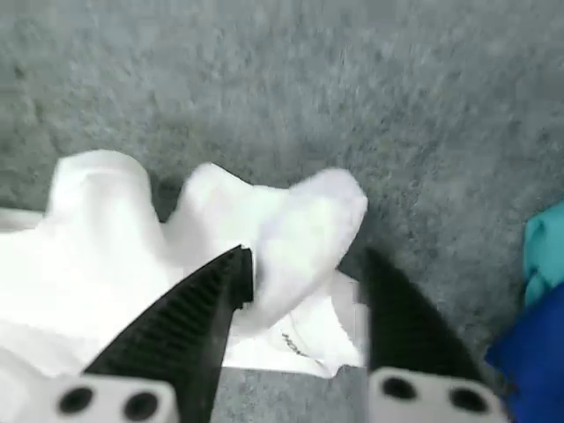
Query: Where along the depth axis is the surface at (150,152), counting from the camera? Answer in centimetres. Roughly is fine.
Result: about 19 cm
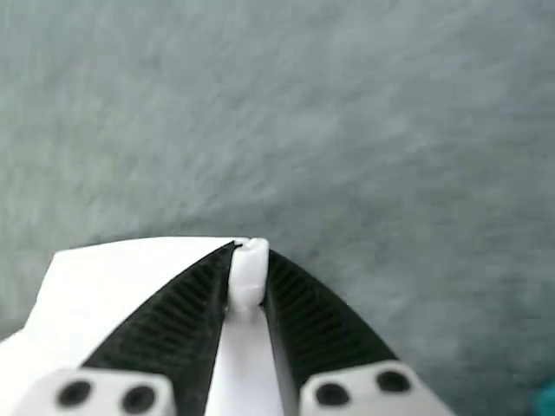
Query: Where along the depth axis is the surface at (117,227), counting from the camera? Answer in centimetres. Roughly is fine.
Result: about 16 cm
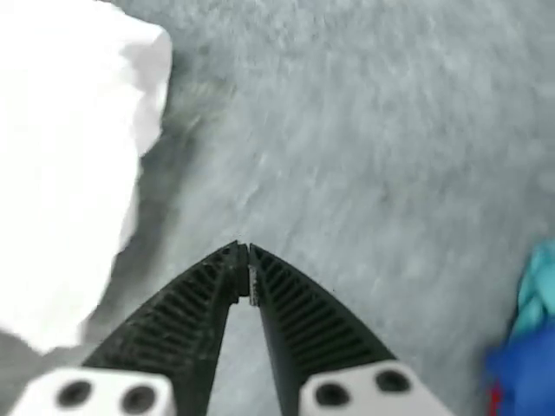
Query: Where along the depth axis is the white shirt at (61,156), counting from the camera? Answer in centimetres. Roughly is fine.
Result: about 18 cm
